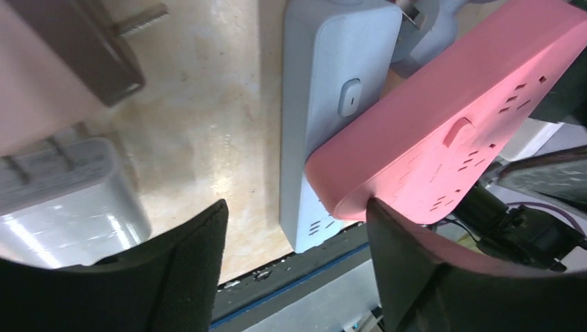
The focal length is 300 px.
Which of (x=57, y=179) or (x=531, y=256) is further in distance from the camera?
(x=531, y=256)

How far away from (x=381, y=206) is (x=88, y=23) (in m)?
0.119

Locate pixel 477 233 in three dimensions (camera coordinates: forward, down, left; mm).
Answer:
(431, 98, -261)

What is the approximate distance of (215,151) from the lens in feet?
0.502

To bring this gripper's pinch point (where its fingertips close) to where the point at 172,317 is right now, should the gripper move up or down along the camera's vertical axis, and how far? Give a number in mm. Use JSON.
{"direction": "down", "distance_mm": 22}

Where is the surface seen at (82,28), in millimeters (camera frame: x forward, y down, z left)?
(69, -32, 50)

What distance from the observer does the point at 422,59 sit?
0.465ft

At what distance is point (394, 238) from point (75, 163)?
0.116m

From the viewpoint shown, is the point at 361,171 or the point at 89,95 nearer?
the point at 89,95

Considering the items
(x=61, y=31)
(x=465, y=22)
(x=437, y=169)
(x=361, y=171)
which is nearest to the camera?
(x=61, y=31)

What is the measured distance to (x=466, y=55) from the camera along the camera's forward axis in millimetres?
129

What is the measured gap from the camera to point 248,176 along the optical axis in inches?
7.07

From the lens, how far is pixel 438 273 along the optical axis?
76mm

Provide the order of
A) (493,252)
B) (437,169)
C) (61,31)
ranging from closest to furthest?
(61,31) → (437,169) → (493,252)

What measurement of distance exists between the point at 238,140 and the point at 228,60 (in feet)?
0.145

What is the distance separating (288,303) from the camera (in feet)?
1.193

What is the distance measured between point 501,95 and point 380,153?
58 millimetres

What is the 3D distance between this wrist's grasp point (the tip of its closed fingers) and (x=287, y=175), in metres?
0.034

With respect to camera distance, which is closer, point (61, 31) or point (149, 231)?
point (61, 31)

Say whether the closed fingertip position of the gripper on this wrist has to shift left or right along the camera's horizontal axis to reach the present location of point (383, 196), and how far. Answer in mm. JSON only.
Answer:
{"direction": "right", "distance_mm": 42}

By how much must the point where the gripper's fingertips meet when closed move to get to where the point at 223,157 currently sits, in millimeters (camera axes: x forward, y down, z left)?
(9, -24, 39)

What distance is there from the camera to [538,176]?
137 mm

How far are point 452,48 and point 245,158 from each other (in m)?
0.116

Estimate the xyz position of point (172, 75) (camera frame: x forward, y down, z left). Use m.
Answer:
(0.115, -0.035, 0.049)

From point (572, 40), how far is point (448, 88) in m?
0.052

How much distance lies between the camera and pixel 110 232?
116 millimetres

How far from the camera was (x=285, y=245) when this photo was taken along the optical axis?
0.271 m
